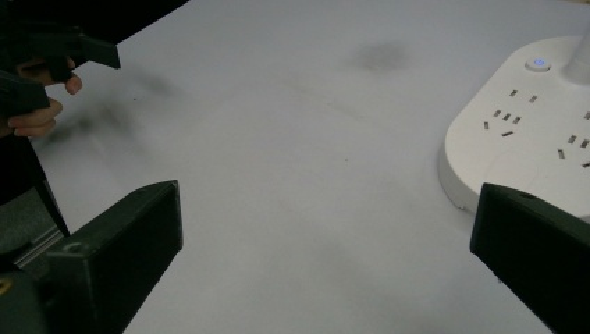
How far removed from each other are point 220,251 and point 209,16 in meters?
0.415

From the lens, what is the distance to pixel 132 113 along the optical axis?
37.7 cm

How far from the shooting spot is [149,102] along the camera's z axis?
383 mm

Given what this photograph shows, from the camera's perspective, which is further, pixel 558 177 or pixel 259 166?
pixel 259 166

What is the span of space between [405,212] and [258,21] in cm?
35.6

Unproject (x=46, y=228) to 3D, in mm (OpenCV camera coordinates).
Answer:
(-991, 249, 1199)

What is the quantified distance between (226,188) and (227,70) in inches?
7.20

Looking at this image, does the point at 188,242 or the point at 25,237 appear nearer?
the point at 188,242

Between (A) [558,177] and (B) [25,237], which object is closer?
(A) [558,177]

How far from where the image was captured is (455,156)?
0.198 m

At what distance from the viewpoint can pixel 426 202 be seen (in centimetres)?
21.5

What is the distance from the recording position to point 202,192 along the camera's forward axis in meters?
0.272

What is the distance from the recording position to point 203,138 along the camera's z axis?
315 mm

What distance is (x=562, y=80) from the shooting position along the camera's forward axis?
212 millimetres

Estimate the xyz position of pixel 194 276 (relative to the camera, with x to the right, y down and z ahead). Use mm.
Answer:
(-75, 82, 226)

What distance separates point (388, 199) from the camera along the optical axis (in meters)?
0.223

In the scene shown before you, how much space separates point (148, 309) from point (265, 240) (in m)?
0.098

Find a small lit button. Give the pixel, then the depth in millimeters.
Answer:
(536,64), 224 millimeters
